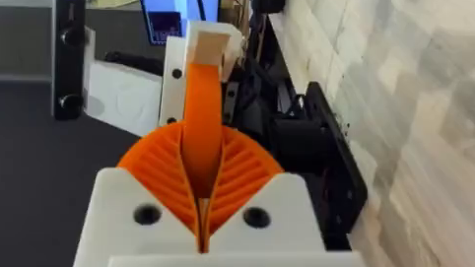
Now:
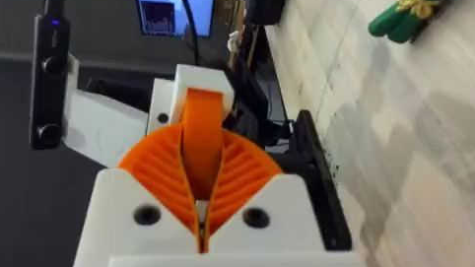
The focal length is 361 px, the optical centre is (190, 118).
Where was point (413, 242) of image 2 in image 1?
[426, 172]
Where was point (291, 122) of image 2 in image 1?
[301, 96]
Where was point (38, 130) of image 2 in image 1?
[60, 101]
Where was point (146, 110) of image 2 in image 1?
[160, 74]
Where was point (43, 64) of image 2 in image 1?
[62, 37]
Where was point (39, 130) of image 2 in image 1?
[61, 100]
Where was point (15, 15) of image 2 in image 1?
[27, 38]
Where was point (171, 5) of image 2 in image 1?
[178, 14]
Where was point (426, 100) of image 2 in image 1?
[429, 33]
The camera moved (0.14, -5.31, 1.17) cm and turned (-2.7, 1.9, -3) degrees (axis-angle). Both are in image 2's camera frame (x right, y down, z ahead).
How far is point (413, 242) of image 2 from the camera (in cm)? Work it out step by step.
Same point in image 1: (426, 172)
Lens distortion: small
Corrected for the turn = (426, 172) rotated by (2.7, -1.9, 3) degrees = (405, 165)
Parallax in y = 165 - 242 = -77 px
Pixels from centre = 165 - 118 = 47 px
Depth = (focal length * move down - pixels from centre * move ahead) / parallax = (361 * (-5.31) - 47 * 1.17) / (-77) = (-1916.91 - 54.99) / (-77) = -1971.9 / (-77) = 25.6 cm
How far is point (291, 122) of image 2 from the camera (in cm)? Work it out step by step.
Same point in image 1: (301, 96)
Lens distortion: small
Corrected for the turn = (301, 96) rotated by (2.7, -1.9, 3) degrees = (290, 85)
Parallax in y = 85 - 122 = -37 px
Pixels from centre = 85 - 118 = -33 px
Depth = (focal length * move down - pixels from centre * move ahead) / parallax = (361 * (-5.31) - (-33) * 1.17) / (-37) = (-1916.91 - (-38.61)) / (-37) = -1878.3 / (-37) = 50.8 cm
